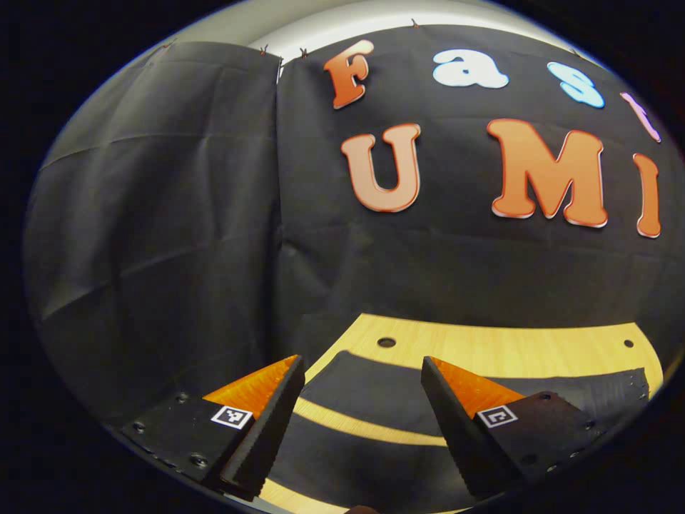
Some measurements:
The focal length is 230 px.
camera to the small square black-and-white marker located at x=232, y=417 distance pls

5.7 centimeters.

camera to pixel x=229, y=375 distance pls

63.9 centimeters.

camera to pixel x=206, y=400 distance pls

6.6 centimeters.

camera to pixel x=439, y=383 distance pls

9.2 centimeters.

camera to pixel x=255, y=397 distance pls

8.0 centimeters.

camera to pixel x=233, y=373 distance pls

65.4 centimeters.

